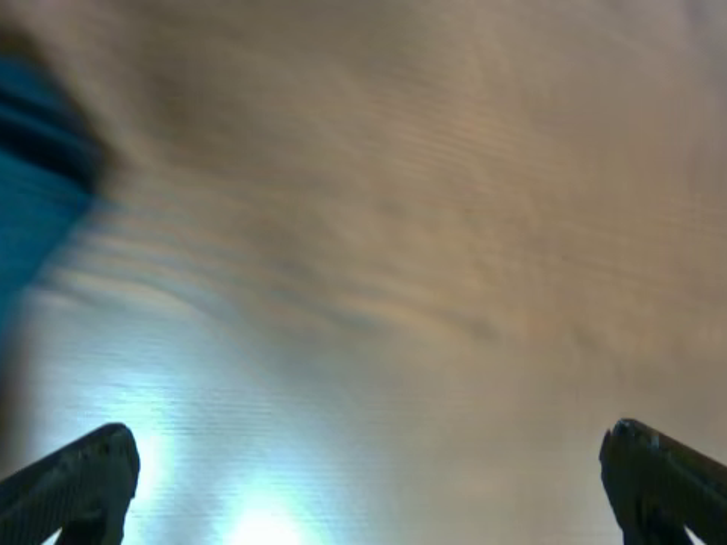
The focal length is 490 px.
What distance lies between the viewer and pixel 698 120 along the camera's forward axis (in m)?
0.35

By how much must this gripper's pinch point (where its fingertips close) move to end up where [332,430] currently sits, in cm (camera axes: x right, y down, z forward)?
(-1.9, 6.0, 19.8)

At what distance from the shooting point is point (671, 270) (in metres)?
0.36

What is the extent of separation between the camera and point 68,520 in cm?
7.5

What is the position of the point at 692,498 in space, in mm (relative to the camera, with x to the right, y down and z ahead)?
(47, 33, 69)

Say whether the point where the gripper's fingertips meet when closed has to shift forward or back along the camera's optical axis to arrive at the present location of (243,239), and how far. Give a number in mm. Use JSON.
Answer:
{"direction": "forward", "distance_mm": 170}

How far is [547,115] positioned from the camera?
0.31 m

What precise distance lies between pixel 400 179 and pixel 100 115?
0.16m

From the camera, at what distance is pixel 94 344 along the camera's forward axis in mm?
248

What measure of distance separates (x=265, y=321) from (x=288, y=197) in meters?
0.07

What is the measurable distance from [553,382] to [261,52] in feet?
0.92

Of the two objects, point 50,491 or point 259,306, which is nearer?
point 50,491

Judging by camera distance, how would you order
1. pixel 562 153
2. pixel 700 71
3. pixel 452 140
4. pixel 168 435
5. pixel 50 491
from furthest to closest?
1. pixel 700 71
2. pixel 562 153
3. pixel 452 140
4. pixel 168 435
5. pixel 50 491

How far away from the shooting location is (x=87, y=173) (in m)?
0.24

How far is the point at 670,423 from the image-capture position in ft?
1.25

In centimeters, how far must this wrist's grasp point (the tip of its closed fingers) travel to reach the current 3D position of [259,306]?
18.6

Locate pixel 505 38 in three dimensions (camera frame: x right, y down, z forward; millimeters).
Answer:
(87, -143, 298)

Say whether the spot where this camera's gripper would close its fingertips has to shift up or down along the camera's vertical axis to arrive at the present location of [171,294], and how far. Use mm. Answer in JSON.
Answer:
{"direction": "up", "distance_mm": 22}

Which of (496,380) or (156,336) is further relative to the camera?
(496,380)

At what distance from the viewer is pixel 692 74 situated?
346 millimetres

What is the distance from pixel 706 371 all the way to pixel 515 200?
0.750 feet

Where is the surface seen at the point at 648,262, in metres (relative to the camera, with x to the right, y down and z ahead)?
(0.208, -0.007, 0.353)

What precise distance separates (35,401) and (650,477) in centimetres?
26.7

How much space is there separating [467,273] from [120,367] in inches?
8.01

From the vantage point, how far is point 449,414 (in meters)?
0.32

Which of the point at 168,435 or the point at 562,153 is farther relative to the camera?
the point at 562,153

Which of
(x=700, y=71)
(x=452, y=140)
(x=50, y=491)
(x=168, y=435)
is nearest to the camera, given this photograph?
(x=50, y=491)
